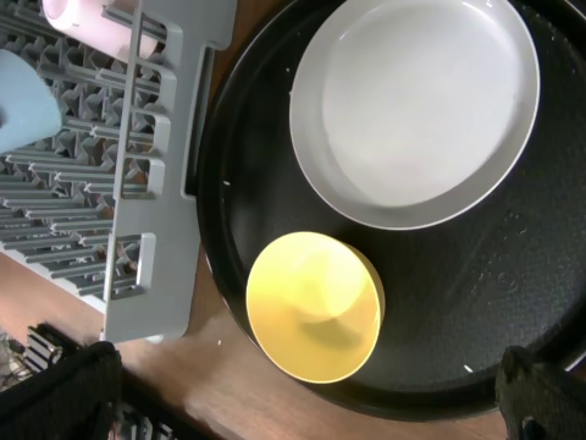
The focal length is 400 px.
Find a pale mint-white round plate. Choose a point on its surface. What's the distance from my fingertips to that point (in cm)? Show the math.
Where the fingertips would meet: pixel (305, 364), depth: about 9.5 cm
Pale mint-white round plate: pixel (415, 110), depth: about 30.8 cm
Forward = object depth - fingertip depth = 30.8 - 9.5 = 21.3 cm
Right of the fingertips: about 8.5 cm
Down from the fingertips: about -11.9 cm
Straight-line distance = sqrt(forward^2 + right^2 + down^2) = sqrt(21.3^2 + 8.5^2 + (-11.9)^2) = 25.8 cm
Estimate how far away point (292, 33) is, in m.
0.359
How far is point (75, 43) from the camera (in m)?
0.518
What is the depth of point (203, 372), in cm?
44.6
